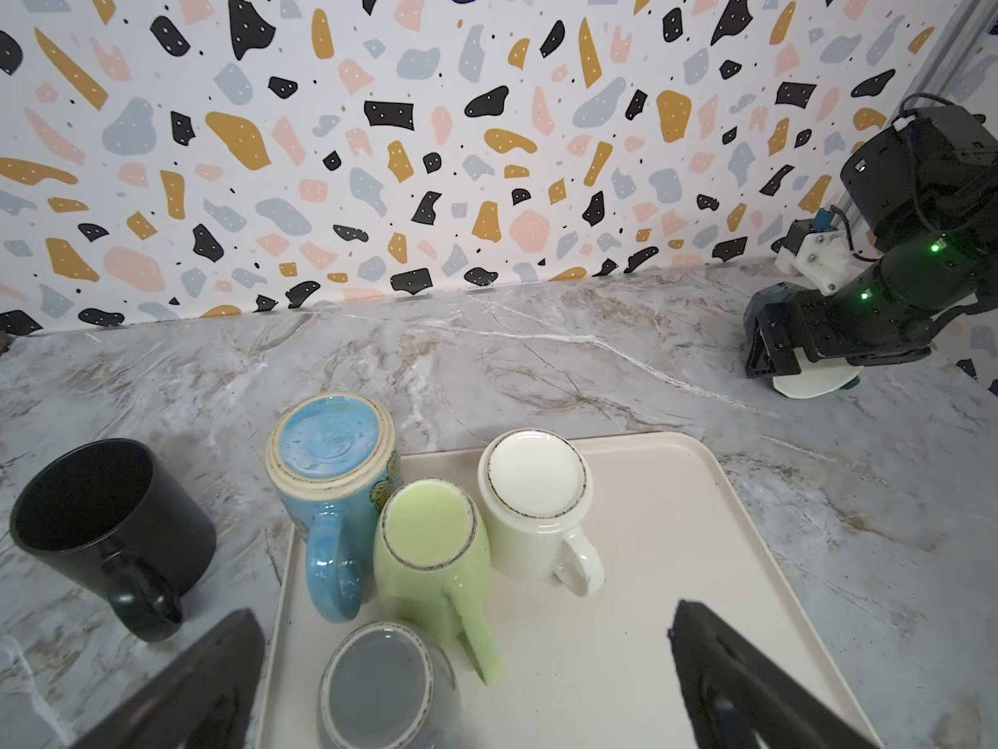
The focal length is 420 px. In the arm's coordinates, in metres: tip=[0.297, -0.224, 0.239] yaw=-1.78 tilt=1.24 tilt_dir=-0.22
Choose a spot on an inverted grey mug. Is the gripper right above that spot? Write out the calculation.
Inverted grey mug: pixel (380, 682)
Where the gripper would land: below the picture
Offset right in the picture ≈ -0.038 m
Offset up in the picture ≈ 0.015 m
Picture right, in the arm's axes = (cos(yaw), sin(yaw)) = (cos(-1.78), sin(-1.78)) = (-0.208, -0.978)
Picture up, in the arm's axes = (-sin(yaw), cos(yaw)) = (0.978, -0.208)
Move = offset right * picture right + offset up * picture up = -0.038 * (-0.208, -0.978) + 0.015 * (0.978, -0.208) = (0.023, 0.034) m
New position = tip + move = (0.297, -0.224) + (0.023, 0.034) = (0.320, -0.190) m
Distance to move = sqrt(0.023^2 + 0.034^2) = 0.041 m
Lined up (within 0.02 m)? 0.041 >= 0.02, so no
